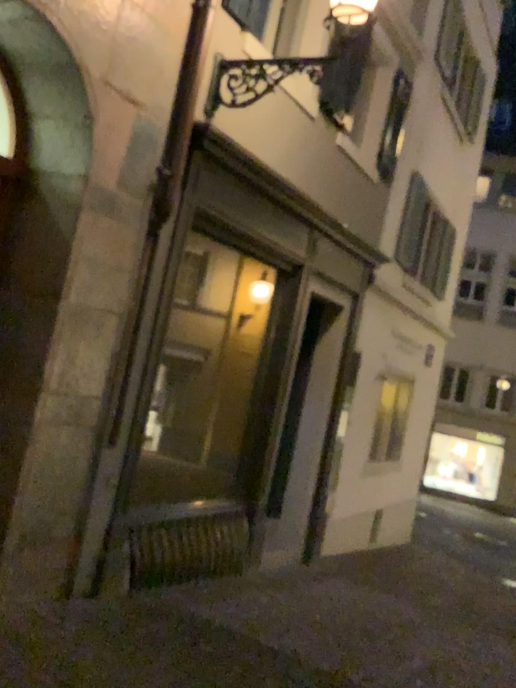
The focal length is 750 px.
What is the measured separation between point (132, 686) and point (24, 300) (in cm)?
215

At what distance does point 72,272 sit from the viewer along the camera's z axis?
4.33 metres

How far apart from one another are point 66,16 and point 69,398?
2.12 m

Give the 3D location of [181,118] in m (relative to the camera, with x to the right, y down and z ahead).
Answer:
(-0.50, -1.47, 4.87)

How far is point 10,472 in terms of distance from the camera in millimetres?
4271

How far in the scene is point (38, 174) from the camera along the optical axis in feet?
14.5

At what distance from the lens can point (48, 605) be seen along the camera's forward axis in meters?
4.30

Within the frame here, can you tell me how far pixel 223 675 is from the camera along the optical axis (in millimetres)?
4015

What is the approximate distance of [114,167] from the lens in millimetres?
4510

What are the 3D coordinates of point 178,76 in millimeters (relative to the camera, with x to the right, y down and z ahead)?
(-513, -1719, 4795)

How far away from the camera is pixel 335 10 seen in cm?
476

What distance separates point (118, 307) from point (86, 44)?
155 centimetres

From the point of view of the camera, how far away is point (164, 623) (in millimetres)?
4617

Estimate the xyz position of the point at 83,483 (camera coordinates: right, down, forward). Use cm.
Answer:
(-108, 86, 470)

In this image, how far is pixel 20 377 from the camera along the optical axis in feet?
14.2
